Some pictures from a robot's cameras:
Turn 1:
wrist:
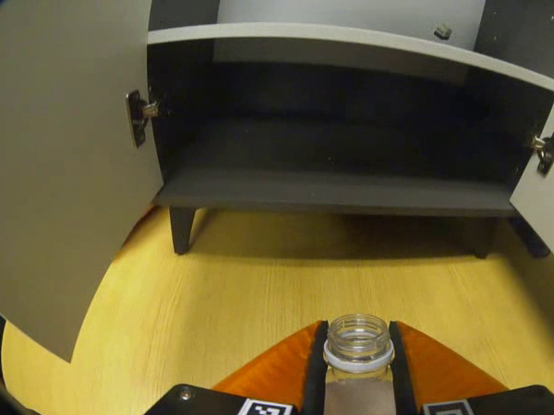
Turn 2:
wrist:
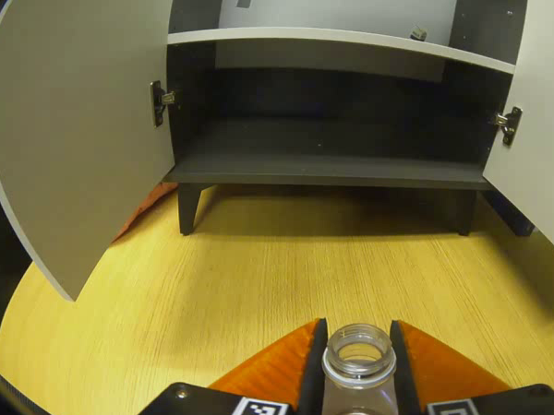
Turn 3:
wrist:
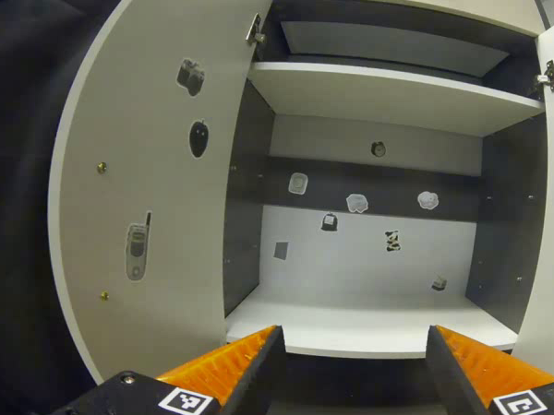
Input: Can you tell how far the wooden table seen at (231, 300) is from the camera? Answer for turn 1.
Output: 35.0 centimetres.
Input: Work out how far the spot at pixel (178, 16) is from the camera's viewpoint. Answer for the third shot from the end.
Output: I'd estimate 28.0 centimetres.
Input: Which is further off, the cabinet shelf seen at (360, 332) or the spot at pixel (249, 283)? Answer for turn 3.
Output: The spot at pixel (249, 283) is more distant.
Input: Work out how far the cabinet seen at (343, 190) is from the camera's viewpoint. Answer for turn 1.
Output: Approximately 32.2 centimetres.
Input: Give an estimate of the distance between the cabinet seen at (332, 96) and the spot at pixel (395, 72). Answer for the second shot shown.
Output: ~14.2 centimetres
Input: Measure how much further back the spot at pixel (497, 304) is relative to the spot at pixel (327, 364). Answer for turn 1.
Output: About 19.2 centimetres.
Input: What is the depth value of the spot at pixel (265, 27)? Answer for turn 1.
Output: It's about 20.6 centimetres away.
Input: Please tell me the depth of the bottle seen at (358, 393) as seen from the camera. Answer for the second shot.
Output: The bottle seen at (358, 393) sits about 9.2 centimetres away.
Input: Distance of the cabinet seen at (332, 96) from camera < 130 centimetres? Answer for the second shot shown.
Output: yes
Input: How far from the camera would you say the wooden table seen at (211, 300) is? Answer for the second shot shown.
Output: Somewhere near 34.9 centimetres.
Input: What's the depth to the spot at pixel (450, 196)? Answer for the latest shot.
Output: I'd say 54.3 centimetres.
